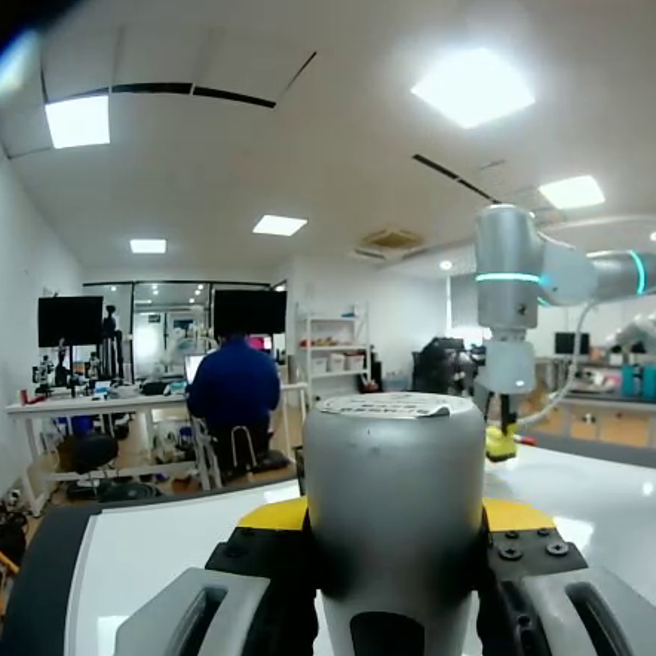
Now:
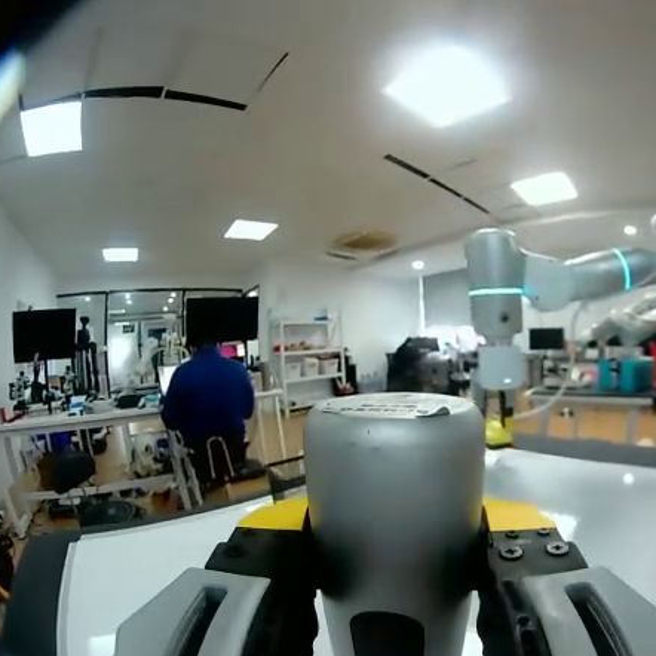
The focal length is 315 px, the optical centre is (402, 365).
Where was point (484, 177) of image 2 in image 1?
[512, 179]
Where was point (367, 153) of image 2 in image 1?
[394, 152]
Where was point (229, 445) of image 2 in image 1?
[253, 435]
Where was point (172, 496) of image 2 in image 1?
[193, 483]
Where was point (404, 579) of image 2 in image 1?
moved
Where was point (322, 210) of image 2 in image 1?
[352, 207]
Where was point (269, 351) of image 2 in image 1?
[295, 345]
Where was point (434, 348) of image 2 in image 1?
[460, 348]
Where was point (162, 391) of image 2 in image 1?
[188, 379]
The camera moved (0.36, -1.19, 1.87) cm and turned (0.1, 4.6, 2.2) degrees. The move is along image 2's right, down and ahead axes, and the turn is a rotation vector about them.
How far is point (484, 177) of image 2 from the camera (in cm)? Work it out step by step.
Match in image 1: (512, 179)
Lens distortion: too large to triangulate
Depth ≈ 262.2 cm
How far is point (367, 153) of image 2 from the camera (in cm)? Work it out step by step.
Match in image 1: (394, 152)
Lens distortion: too large to triangulate
Depth ≈ 219.7 cm
